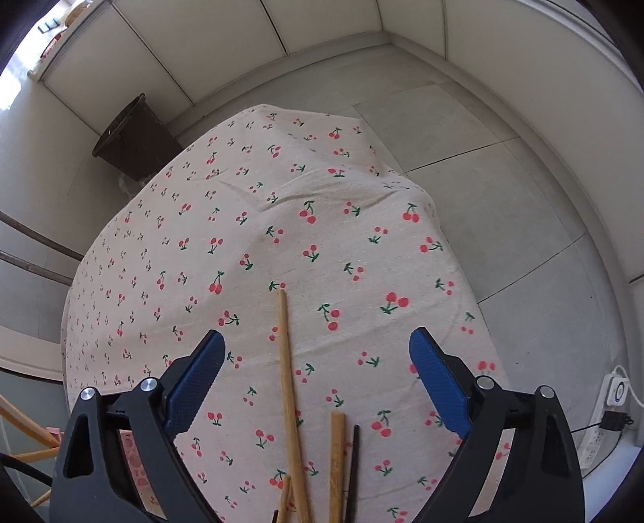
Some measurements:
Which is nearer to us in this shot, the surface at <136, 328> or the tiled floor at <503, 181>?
surface at <136, 328>
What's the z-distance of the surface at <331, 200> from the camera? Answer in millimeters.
179
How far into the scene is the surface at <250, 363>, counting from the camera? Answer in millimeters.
157
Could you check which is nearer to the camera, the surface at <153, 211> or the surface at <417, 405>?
surface at <417, 405>
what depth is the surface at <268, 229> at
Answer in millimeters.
180
